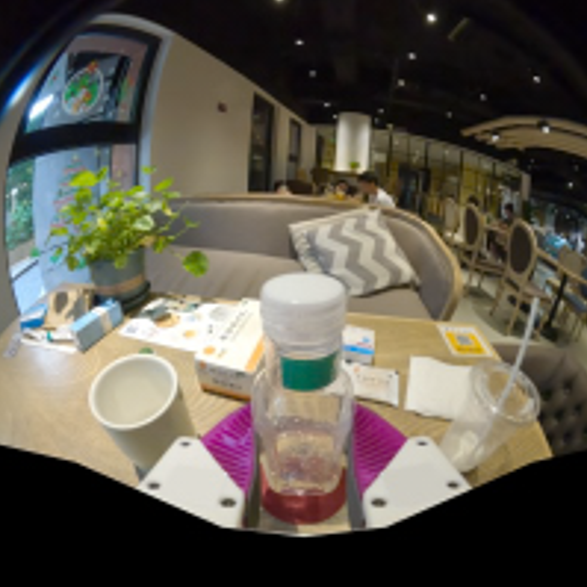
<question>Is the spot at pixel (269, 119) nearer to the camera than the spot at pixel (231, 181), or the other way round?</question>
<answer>the spot at pixel (231, 181)</answer>
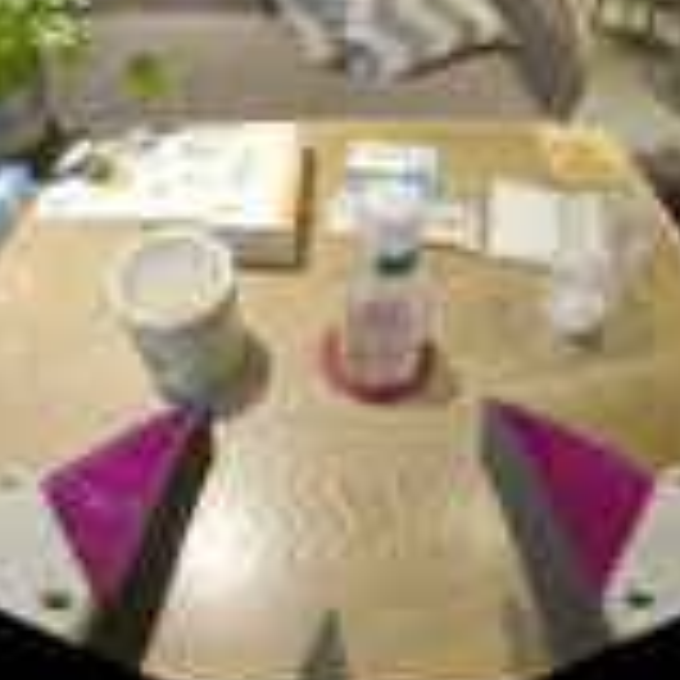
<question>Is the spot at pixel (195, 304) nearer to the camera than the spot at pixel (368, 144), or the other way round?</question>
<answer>the spot at pixel (195, 304)</answer>
